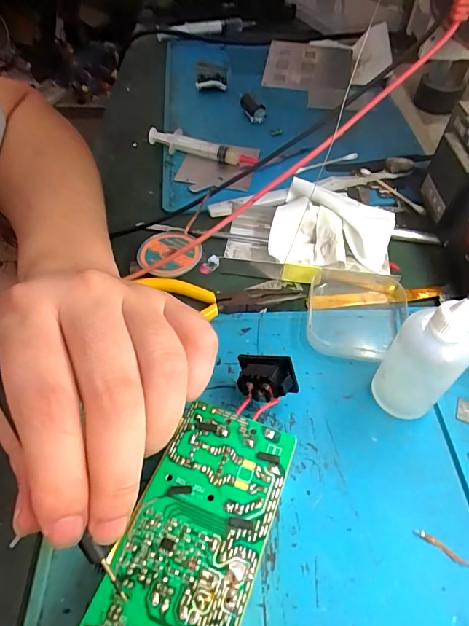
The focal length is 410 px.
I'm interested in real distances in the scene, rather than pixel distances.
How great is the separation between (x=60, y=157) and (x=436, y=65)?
33.6cm

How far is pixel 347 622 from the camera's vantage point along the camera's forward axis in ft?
0.58

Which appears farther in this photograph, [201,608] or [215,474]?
[215,474]

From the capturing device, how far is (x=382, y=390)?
23.1 centimetres

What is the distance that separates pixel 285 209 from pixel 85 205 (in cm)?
14.6

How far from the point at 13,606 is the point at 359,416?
189 mm

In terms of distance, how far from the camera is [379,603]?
0.595ft

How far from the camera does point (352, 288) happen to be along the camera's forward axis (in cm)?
28.7

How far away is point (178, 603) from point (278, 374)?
0.354ft

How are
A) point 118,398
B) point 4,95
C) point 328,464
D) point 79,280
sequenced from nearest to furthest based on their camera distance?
point 118,398, point 79,280, point 328,464, point 4,95

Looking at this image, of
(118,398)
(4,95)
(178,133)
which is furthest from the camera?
(178,133)

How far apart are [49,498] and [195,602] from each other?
3.07 inches

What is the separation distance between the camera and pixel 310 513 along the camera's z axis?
0.20 metres

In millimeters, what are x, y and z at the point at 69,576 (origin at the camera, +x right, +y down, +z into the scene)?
(-74, 118, 186)

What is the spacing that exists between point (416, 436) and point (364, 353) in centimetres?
5.6

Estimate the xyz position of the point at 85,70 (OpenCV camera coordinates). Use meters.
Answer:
(-0.335, -0.545, 0.932)

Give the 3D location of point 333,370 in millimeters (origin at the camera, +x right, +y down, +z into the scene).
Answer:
(61, 35, 251)

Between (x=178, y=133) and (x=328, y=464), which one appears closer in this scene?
(x=328, y=464)

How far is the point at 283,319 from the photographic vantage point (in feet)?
0.90

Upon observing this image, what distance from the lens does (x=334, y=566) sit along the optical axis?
7.46 inches

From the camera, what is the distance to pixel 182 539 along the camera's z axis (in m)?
0.17

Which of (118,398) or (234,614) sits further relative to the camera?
(234,614)

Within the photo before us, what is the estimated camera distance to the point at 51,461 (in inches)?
4.95
